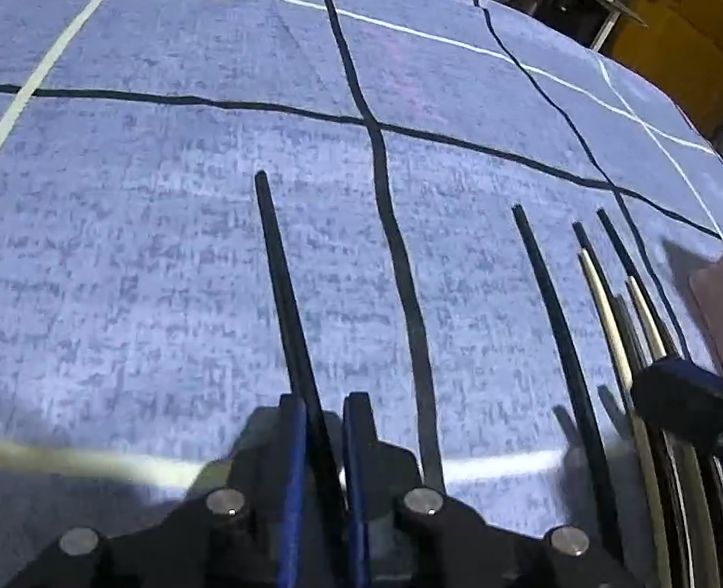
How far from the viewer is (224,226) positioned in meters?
0.157

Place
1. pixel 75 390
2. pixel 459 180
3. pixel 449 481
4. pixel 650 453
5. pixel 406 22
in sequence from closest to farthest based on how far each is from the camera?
pixel 75 390, pixel 449 481, pixel 650 453, pixel 459 180, pixel 406 22

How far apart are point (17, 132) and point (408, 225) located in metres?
0.166

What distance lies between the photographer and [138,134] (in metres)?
0.168

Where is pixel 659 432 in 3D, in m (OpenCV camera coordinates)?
(0.127, 0.058, 0.168)

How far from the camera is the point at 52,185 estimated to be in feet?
0.462

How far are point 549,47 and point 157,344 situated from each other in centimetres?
47.3

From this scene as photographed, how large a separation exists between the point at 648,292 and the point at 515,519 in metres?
0.159

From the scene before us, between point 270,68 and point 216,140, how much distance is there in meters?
0.072

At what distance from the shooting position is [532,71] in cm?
35.9

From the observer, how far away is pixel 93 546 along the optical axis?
6.1cm

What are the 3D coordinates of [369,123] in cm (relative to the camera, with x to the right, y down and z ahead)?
(0.5, -8.2, 22.2)

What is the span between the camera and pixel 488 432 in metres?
0.147

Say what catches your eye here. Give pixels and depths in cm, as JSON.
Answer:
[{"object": "blue checked cloth", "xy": [172, 186], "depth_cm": 15.9}, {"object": "black chopstick", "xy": [284, 295], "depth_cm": 15.0}]

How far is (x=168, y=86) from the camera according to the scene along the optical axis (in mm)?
192

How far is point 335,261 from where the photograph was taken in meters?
0.166

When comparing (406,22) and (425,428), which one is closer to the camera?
(425,428)

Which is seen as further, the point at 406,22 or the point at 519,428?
the point at 406,22
